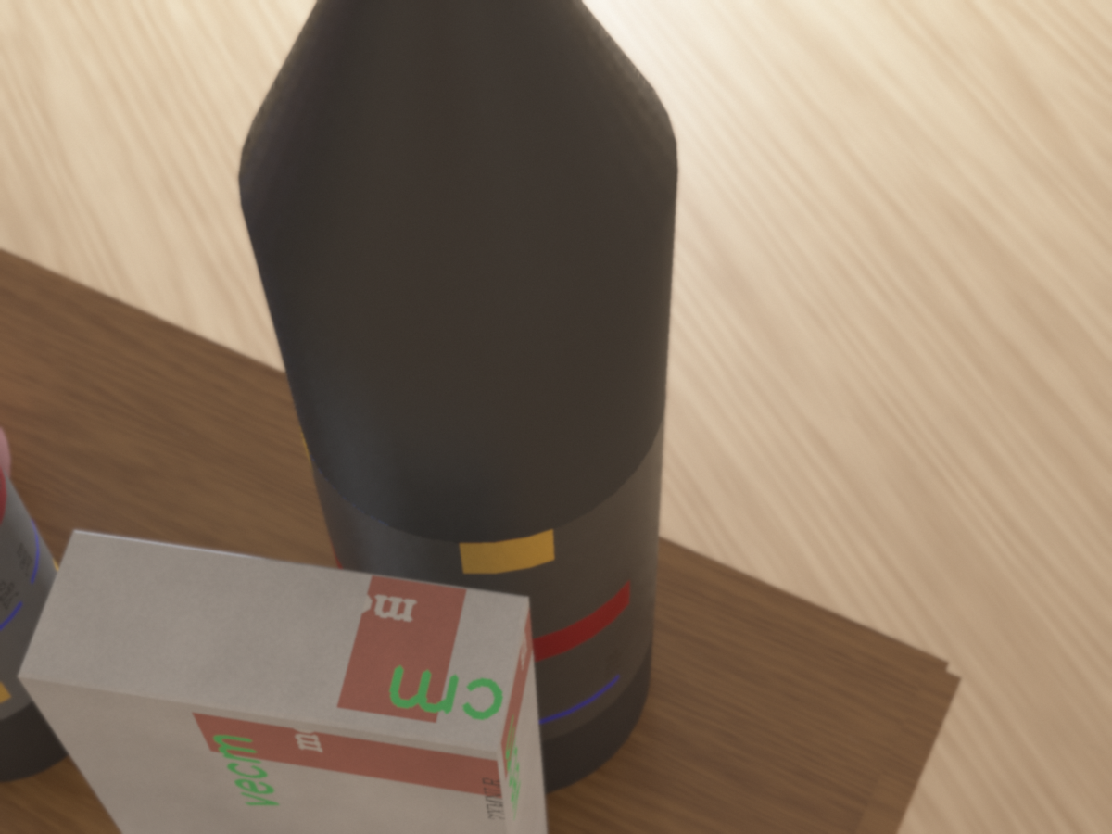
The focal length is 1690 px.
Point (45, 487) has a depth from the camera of 572 mm.
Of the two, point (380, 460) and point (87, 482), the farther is point (87, 482).
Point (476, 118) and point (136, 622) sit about 132 mm from each other.
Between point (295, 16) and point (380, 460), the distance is 1124 mm.
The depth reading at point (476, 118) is 294 mm.
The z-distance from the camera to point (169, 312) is 1240 mm.
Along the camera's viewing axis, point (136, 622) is 350 mm out.
